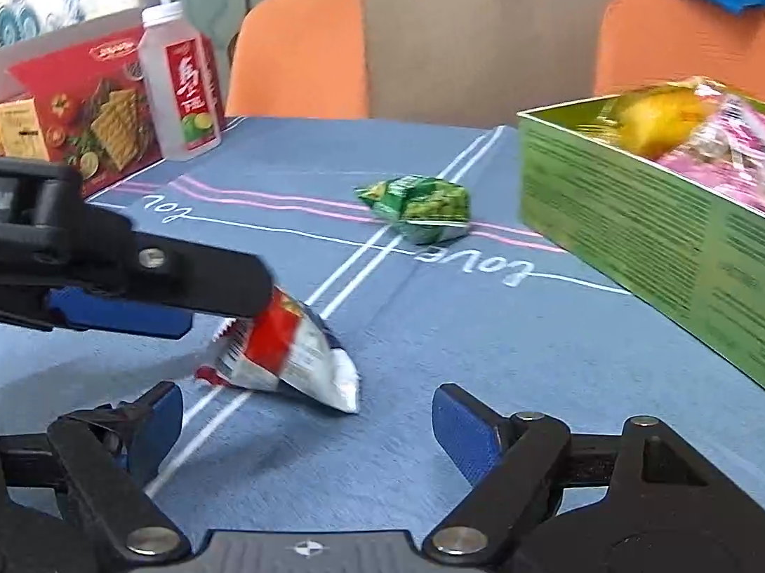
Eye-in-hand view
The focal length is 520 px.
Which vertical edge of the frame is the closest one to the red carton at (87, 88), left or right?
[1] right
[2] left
2
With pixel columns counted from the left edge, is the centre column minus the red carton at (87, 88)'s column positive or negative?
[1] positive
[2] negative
1
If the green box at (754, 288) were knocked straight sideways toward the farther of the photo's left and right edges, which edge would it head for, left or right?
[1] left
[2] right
1
